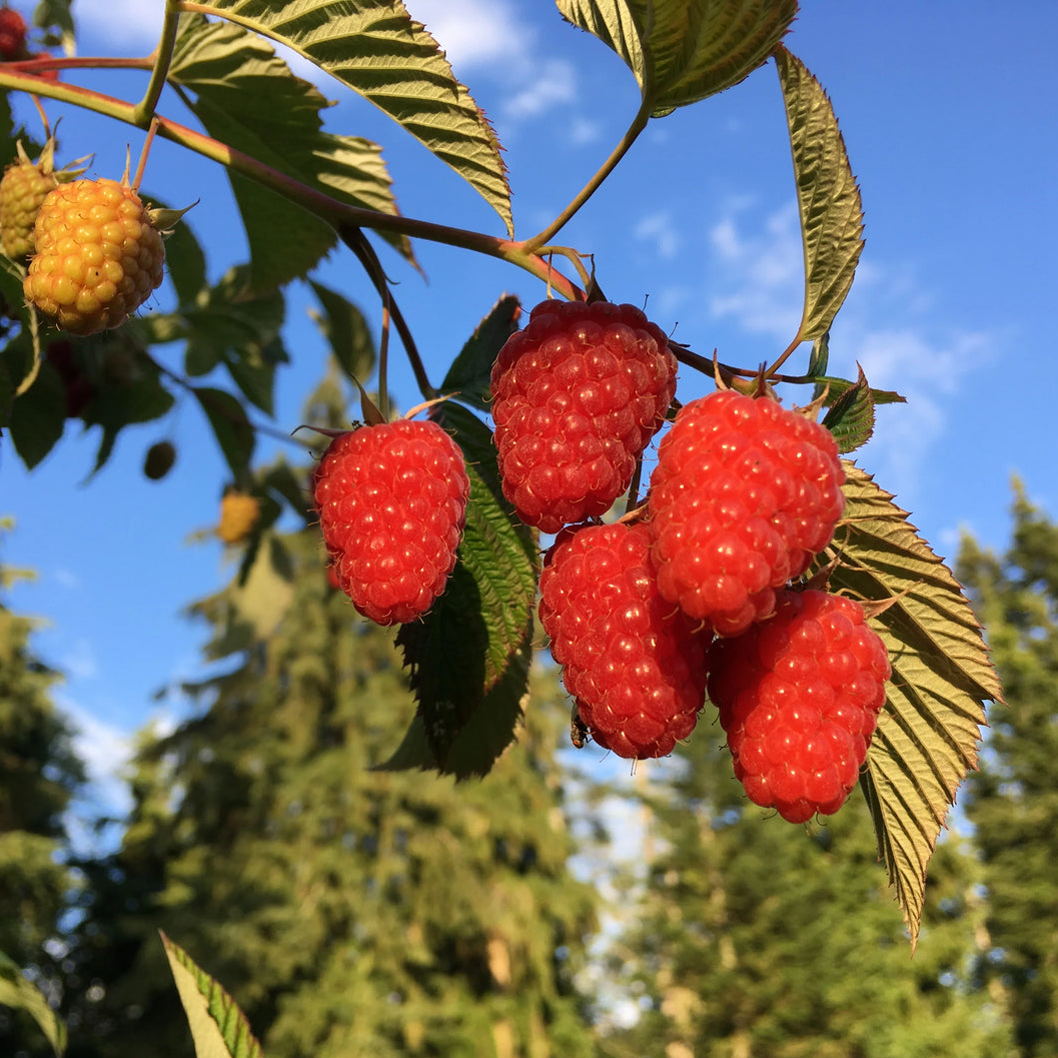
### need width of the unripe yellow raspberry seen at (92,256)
1.5 cm.

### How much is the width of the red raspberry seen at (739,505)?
1.8 cm.

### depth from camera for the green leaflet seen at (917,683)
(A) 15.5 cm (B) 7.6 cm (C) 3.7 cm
A

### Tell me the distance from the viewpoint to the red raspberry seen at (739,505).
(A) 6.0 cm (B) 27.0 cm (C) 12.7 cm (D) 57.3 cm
C

